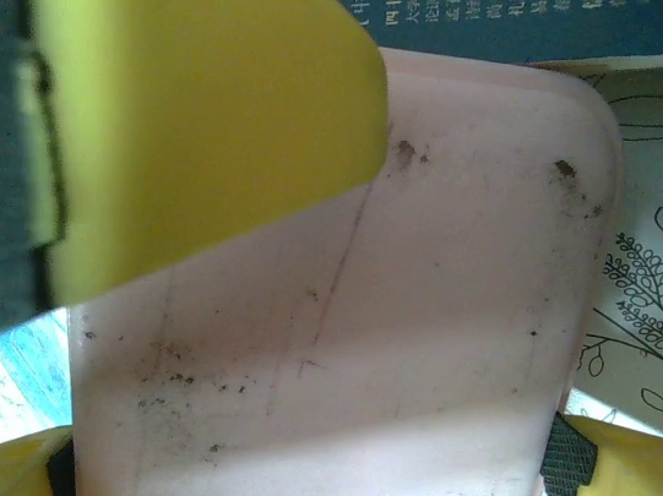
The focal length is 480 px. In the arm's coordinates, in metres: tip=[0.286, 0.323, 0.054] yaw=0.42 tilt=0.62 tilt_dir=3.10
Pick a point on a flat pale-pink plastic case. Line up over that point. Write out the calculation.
Flat pale-pink plastic case: at (347, 338)
Going straight down, the gripper lands at: (319, 445)
Gap right in the picture: about 0.012 m
Gap up in the picture: about 0.026 m
Picture right, in the arm's axes = (cos(yaw), sin(yaw)) = (cos(0.42), sin(0.42)) = (0.913, 0.408)
Picture up, in the arm's axes = (-sin(yaw), cos(yaw)) = (-0.408, 0.913)
Move = gap right * picture right + gap up * picture up = 0.012 * (0.913, 0.408) + 0.026 * (-0.408, 0.913) = (0.000, 0.029) m
Goal = tip + move = (0.286, 0.323) + (0.000, 0.029) = (0.286, 0.352) m
Distance to move = sqrt(0.000^2 + 0.029^2) = 0.029 m
Lined up before the move (within 0.02 m)? 0.029 >= 0.02, so no
